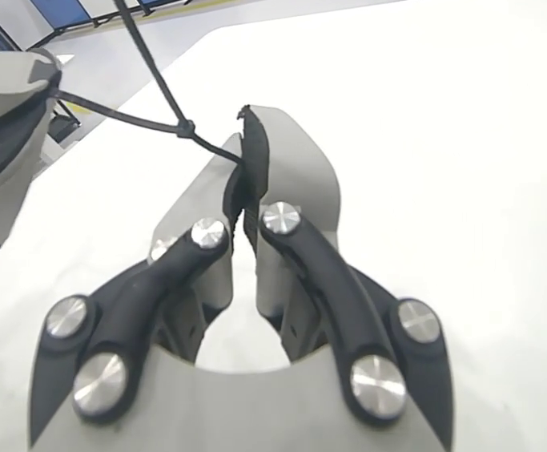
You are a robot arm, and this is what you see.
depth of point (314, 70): 379 mm
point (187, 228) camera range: 93 mm
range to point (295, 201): 99 mm
